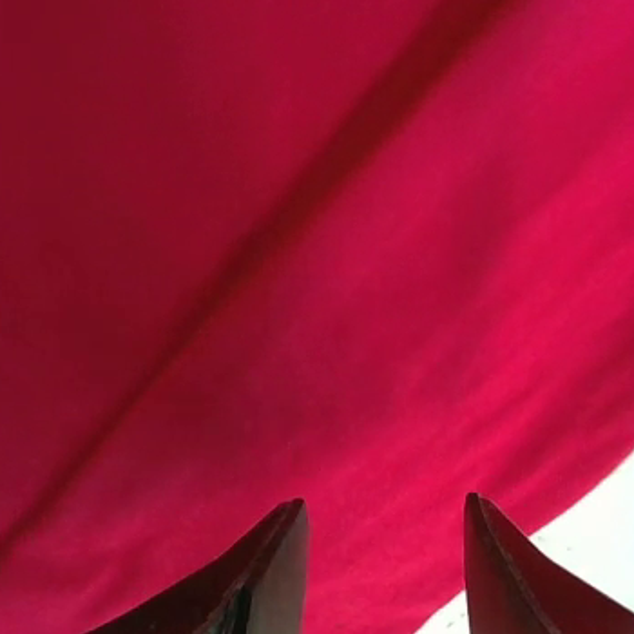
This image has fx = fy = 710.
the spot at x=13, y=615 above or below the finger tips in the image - below
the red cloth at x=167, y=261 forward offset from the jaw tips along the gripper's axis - 1.9 centimetres
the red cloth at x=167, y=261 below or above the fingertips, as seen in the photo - above
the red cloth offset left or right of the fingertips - 3.7 centimetres left
